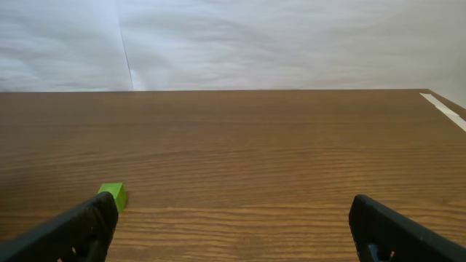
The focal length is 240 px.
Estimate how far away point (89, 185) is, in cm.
34.1
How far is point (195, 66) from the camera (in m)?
0.594
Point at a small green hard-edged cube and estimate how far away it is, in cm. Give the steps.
Position in the image: (119, 193)
Endpoints: (106, 183), (125, 203)
Apparent size = sqrt((125 - 106)**2 + (203 - 183)**2) = 28 px
Physical size ~ 3.6 cm
Depth = focal length * physical size / apparent size = 240 * 3.6 / 28 = 30.9 cm
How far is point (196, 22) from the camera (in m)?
0.536
